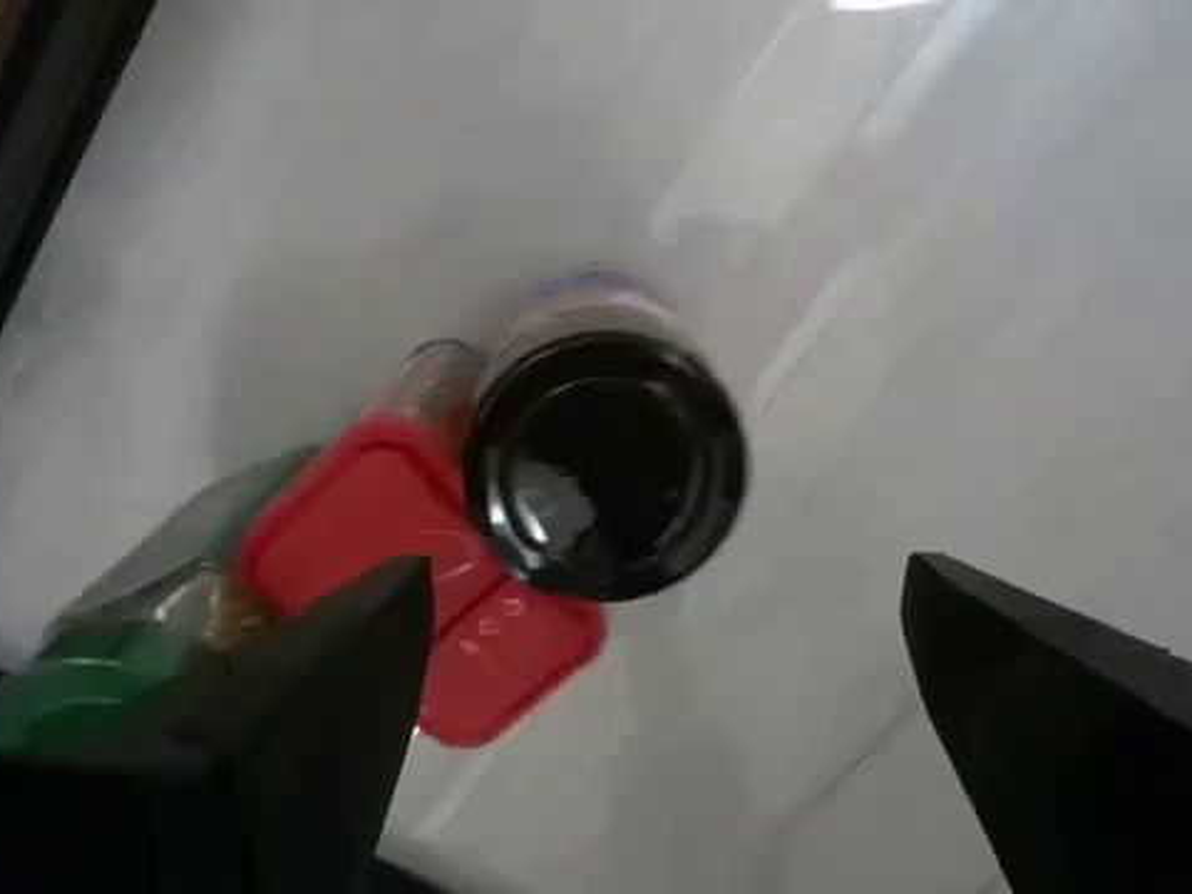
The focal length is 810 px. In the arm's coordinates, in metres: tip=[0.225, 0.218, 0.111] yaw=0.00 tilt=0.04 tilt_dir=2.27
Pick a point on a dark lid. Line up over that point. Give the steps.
Dark lid: pixel (612, 473)
Spot straight below the gripper: (668, 511)
Gap right in the image: about -0.010 m
Gap up in the image: about 0.007 m
Image right, in the arm's axes = (cos(yaw), sin(yaw)) = (cos(0.00), sin(0.00)) = (1.000, 0.000)
Image up, in the arm's axes = (-sin(yaw), cos(yaw)) = (0.000, 1.000)
Move = gap right * image right + gap up * image up = -0.010 * (1.000, 0.000) + 0.007 * (0.000, 1.000) = (-0.010, 0.007) m
Target = tip + move = (0.225, 0.218) + (-0.010, 0.007) = (0.215, 0.225) m
Distance to move = sqrt((-0.010)^2 + 0.007^2) = 0.012 m
Lined up to begin with (within 0.02 m)? 0.012 < 0.02, so yes
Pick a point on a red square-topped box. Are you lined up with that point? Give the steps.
Red square-topped box: pixel (356, 517)
Spot straight below the gripper: (668, 511)
Gap right in the image: about -0.056 m
Gap up in the image: about -0.003 m
Image right, in the arm's axes = (cos(yaw), sin(yaw)) = (cos(0.00), sin(0.00)) = (1.000, 0.000)
Image up, in the arm's axes = (-sin(yaw), cos(yaw)) = (0.000, 1.000)
Move = gap right * image right + gap up * image up = -0.056 * (1.000, 0.000) + (-0.003) * (0.000, 1.000) = (-0.056, -0.003) m
Target = tip + move = (0.225, 0.218) + (-0.056, -0.003) = (0.169, 0.215) m
Distance to move = sqrt((-0.056)^2 + (-0.003)^2) = 0.056 m
Lined up (within 0.02 m)? 0.056 >= 0.02, so no
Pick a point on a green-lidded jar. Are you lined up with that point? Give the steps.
Green-lidded jar: pixel (80, 684)
Spot straight below the gripper: (668, 511)
Gap right in the image: about -0.096 m
Gap up in the image: about -0.023 m
Image right, in the arm's axes = (cos(yaw), sin(yaw)) = (cos(0.00), sin(0.00)) = (1.000, 0.000)
Image up, in the arm's axes = (-sin(yaw), cos(yaw)) = (0.000, 1.000)
Move = gap right * image right + gap up * image up = -0.096 * (1.000, 0.000) + (-0.023) * (0.000, 1.000) = (-0.096, -0.023) m
Target = tip + move = (0.225, 0.218) + (-0.096, -0.023) = (0.129, 0.195) m
Distance to move = sqrt((-0.096)^2 + (-0.023)^2) = 0.099 m
Lined up (within 0.02 m)? 0.099 >= 0.02, so no
